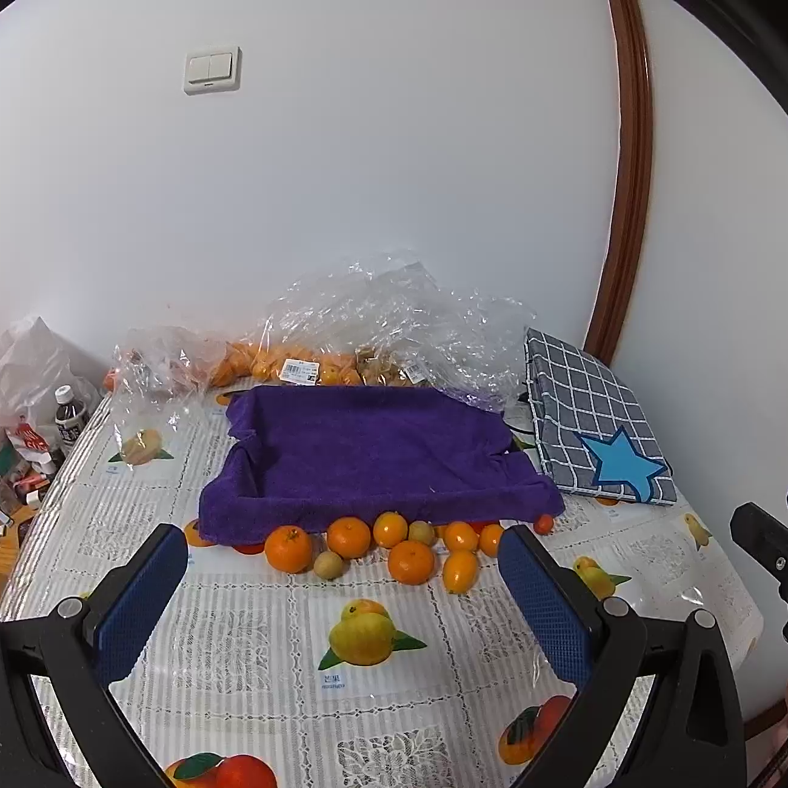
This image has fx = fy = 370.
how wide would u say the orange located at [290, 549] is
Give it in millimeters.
about 44 mm
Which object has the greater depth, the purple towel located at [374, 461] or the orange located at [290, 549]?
the purple towel
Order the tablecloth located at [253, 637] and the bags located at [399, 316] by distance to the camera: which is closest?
the tablecloth
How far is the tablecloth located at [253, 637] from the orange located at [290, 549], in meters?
about 0.08 m
